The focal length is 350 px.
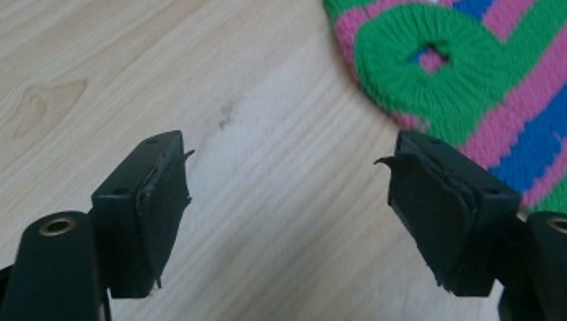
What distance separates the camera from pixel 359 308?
0.12 m

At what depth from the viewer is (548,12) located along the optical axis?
6.76 inches

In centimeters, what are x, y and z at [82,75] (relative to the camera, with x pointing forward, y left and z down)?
(15.9, 9.4, -3.9)

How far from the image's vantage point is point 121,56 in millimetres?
164

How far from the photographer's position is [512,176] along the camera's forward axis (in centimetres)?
13.7

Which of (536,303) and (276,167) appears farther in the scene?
(276,167)

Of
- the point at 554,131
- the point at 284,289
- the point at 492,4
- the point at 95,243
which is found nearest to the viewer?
the point at 95,243

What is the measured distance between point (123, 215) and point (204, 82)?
0.10 m

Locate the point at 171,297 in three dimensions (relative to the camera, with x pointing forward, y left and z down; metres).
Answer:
(0.121, 0.039, 0.048)

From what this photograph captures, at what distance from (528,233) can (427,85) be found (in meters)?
0.09

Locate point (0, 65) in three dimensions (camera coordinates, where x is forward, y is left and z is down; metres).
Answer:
(0.160, 0.135, -0.045)

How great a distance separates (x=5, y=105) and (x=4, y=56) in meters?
0.03

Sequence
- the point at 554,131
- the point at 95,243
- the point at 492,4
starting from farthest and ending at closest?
1. the point at 492,4
2. the point at 554,131
3. the point at 95,243

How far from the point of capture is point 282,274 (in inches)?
4.92

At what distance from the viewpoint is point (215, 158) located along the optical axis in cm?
14.3

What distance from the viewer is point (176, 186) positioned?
0.308ft

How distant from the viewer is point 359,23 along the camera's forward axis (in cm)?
16.6

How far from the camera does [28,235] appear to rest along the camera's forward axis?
0.06m

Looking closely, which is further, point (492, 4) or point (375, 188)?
point (492, 4)

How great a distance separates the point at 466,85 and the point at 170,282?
0.466 feet

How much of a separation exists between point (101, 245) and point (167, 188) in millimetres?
20

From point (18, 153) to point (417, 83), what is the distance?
17.1 centimetres

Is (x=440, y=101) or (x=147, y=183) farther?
(x=440, y=101)
